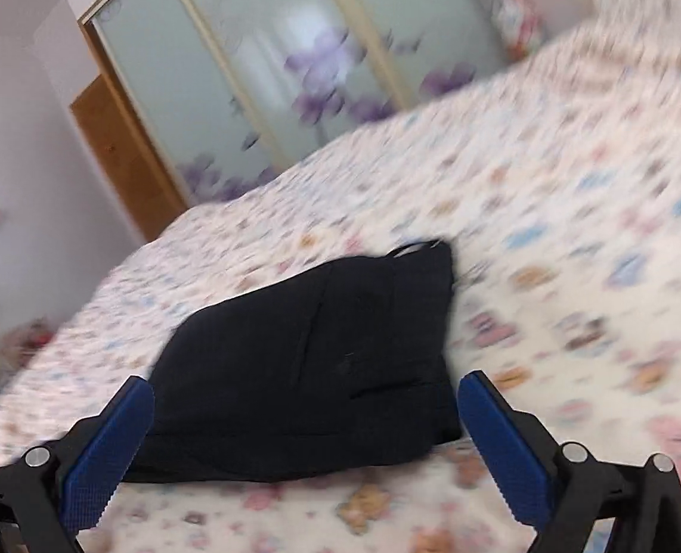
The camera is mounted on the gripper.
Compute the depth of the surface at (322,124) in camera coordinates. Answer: 207.4 cm.
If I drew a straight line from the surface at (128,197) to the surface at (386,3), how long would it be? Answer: That's roughly 275.2 cm.
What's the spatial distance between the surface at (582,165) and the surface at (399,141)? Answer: I get 63.1 cm.
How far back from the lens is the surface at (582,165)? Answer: I'd say 37.5 cm.
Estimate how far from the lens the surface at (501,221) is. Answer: 37.4 cm.
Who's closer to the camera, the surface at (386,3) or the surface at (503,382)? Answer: The surface at (503,382) is closest.
